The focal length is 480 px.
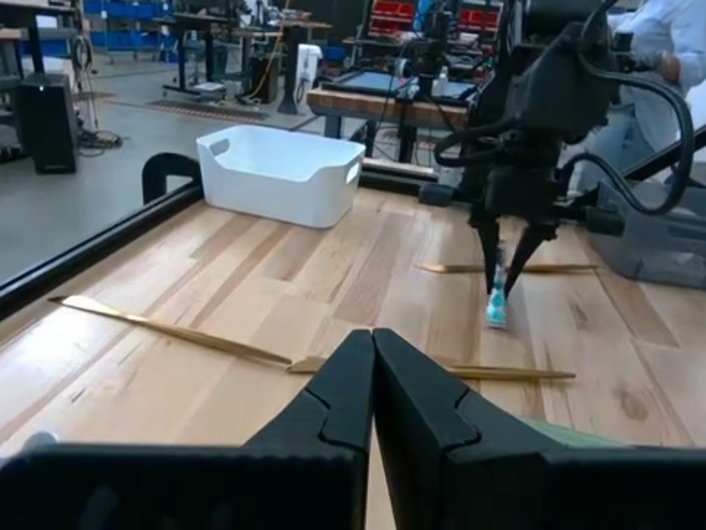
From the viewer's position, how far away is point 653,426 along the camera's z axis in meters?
0.337

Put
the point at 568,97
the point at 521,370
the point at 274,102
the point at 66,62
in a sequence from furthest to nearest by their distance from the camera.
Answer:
1. the point at 274,102
2. the point at 66,62
3. the point at 521,370
4. the point at 568,97

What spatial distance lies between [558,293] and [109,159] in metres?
3.823

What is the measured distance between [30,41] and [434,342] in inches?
163.13

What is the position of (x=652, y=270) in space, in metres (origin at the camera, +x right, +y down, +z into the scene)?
(0.319, 0.006, 0.520)

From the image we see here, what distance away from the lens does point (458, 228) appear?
25.06 inches

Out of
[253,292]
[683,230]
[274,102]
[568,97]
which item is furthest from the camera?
[274,102]

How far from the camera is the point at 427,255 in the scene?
0.553 metres

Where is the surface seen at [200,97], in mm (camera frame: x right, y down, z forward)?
(-1742, -1905, 5373)

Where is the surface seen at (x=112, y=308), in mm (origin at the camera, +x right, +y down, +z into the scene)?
(-199, 36, 385)

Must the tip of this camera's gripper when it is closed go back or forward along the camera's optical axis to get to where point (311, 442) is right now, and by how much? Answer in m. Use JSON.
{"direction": "back", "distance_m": 0.052}

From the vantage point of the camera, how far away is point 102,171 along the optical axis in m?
3.338

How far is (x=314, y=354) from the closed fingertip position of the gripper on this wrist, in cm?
26.2

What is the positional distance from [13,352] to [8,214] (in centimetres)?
281.9

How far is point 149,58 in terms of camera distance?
5.366 metres

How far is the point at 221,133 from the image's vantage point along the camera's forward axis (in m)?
0.637

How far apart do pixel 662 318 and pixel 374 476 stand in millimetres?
364

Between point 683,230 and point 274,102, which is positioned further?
point 274,102

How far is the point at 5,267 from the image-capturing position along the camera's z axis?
2.064 meters

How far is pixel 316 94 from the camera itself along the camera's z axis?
179.6 centimetres

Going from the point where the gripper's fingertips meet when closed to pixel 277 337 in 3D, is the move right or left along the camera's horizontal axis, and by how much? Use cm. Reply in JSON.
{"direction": "left", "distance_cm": 6.6}

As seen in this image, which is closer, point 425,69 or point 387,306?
point 387,306

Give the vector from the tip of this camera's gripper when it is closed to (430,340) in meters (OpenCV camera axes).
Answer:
(0.058, 0.043, 0.290)

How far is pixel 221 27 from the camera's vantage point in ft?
15.282

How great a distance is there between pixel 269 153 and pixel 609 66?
44.7 centimetres

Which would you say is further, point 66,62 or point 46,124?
point 66,62

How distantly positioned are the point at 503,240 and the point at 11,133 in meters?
4.337
